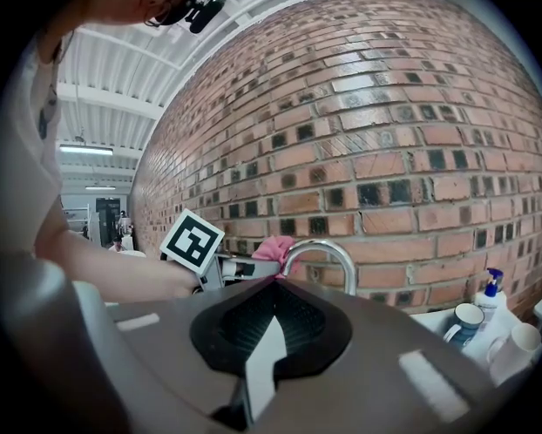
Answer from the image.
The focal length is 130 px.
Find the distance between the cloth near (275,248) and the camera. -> about 24.3 cm
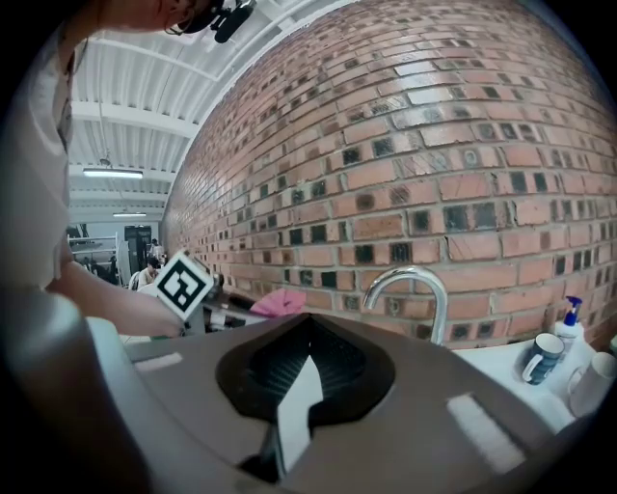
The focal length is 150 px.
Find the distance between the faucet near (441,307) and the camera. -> about 17.7 cm
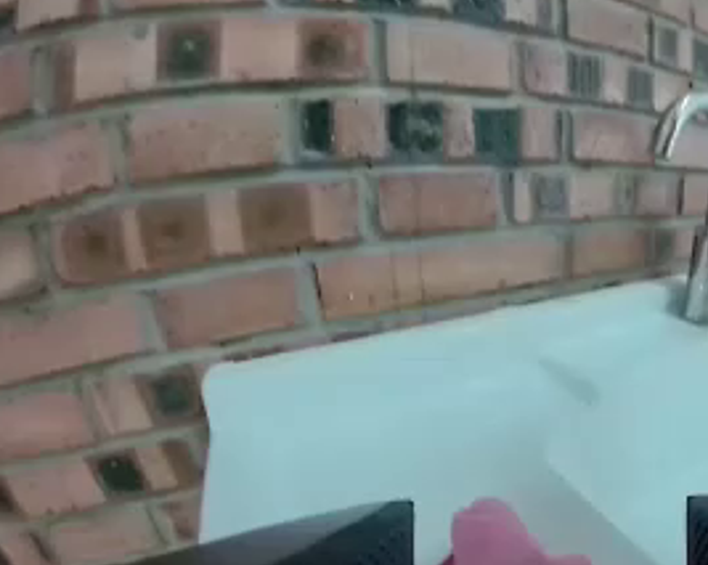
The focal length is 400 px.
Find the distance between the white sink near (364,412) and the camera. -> about 32.9 cm
